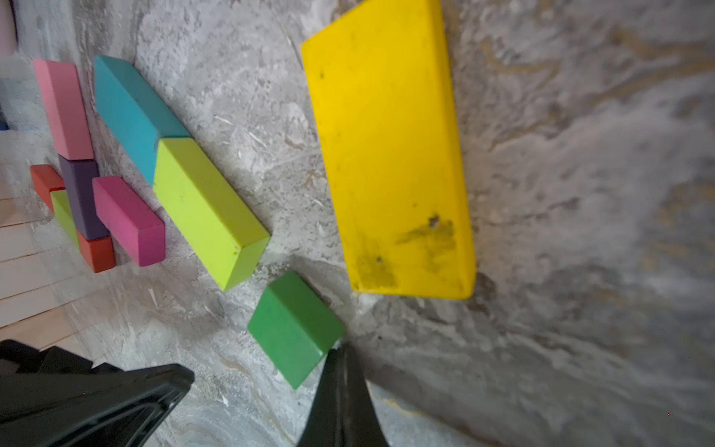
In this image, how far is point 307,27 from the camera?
7.5cm

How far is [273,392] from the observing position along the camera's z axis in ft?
0.443

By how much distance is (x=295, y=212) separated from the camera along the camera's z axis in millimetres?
95

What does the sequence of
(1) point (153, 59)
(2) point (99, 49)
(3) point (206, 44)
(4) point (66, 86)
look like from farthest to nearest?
(4) point (66, 86) > (2) point (99, 49) > (1) point (153, 59) > (3) point (206, 44)

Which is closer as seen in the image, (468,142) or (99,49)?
(468,142)

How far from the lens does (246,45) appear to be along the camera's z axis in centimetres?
8.9

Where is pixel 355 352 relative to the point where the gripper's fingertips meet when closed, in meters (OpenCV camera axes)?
(0.004, -0.003, 0.001)

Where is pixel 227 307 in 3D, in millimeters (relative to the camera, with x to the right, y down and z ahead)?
(-65, 45, 140)

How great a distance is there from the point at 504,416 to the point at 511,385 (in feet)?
0.035

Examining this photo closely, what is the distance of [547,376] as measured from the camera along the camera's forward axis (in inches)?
2.49

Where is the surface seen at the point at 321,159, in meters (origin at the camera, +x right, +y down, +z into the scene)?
(-0.008, -0.019, 0.084)

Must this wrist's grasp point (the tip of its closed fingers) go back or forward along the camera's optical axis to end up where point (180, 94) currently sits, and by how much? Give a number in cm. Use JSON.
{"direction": "forward", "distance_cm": 2.1}

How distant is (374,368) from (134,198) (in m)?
0.179

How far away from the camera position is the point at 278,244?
0.344 ft

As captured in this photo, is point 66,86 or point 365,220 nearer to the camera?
point 365,220

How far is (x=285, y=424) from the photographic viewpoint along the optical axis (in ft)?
0.448

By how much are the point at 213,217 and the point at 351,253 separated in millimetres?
62

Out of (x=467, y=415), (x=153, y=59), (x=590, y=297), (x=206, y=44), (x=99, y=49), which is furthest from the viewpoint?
(x=99, y=49)

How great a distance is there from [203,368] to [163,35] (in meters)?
0.189

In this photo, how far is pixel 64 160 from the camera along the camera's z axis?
0.612ft

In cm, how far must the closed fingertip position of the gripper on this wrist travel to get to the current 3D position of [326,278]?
3.1

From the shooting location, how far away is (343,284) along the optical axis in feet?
0.301

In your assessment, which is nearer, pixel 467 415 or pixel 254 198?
pixel 467 415

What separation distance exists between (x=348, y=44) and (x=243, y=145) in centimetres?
6.3

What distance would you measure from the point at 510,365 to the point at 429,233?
1.75 inches

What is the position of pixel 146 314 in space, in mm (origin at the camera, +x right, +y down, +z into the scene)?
(-172, 77, 217)

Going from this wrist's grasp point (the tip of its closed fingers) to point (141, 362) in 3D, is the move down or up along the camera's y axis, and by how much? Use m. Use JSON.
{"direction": "down", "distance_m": 0.090}
